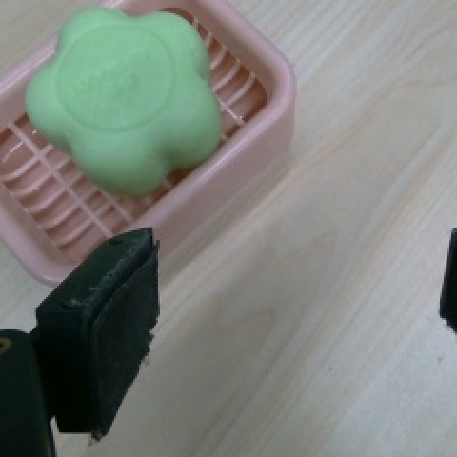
> A puck slides from the green flower-shaped soap bar horizontally toward the right border of the image. Will it go over the image's central vertical line? Return JSON.
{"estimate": "yes"}
> Which vertical edge of the picture, right or left, is nearest to the green flower-shaped soap bar? Return JSON.
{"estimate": "left"}
